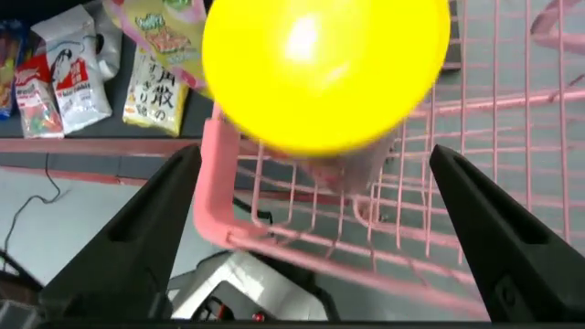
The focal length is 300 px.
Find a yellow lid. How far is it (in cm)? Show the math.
Pixel: (322, 67)
Endpoints: (206, 78), (435, 78)
Span in pixels = 435 − 206 = 229 px
True span ≈ 7.0 cm
Depth = focal length × true span ÷ span in pixels = 300 × 7.0 ÷ 229 = 9.2 cm
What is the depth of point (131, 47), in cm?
58.6
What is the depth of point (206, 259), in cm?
79.0
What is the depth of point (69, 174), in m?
1.23
